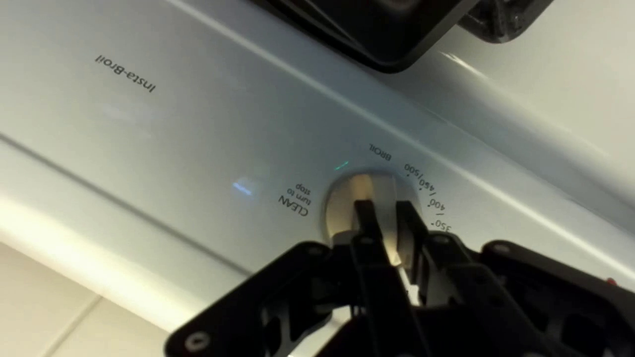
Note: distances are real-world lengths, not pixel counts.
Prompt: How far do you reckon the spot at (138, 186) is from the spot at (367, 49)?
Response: Approx. 170 millimeters.

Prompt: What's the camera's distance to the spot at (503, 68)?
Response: Approx. 294 millimeters.

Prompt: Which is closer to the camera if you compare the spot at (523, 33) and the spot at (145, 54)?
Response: The spot at (145, 54).

